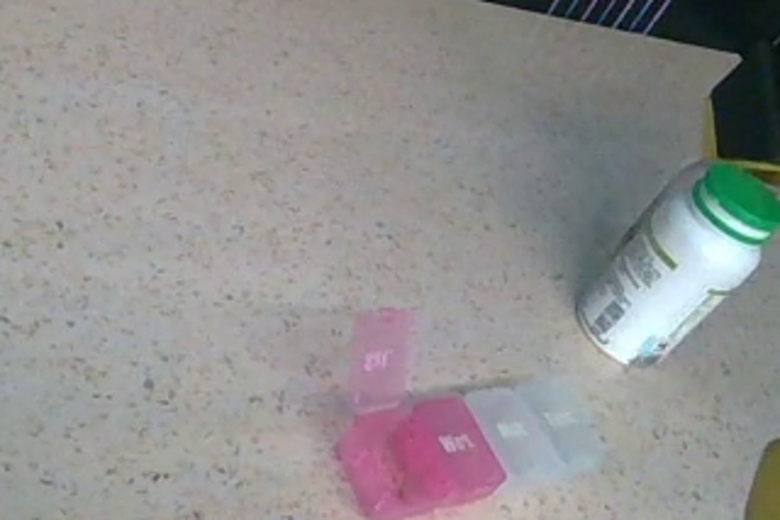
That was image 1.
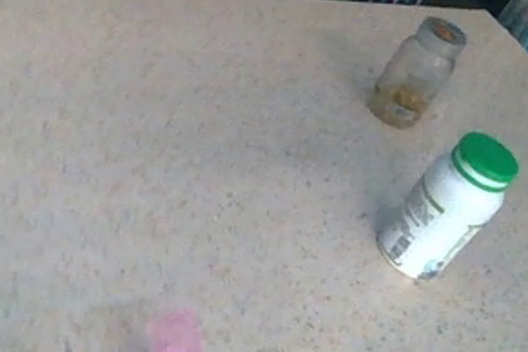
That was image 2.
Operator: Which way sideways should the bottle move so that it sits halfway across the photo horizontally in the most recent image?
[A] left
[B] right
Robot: A
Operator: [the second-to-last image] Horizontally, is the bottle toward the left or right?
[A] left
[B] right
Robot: B
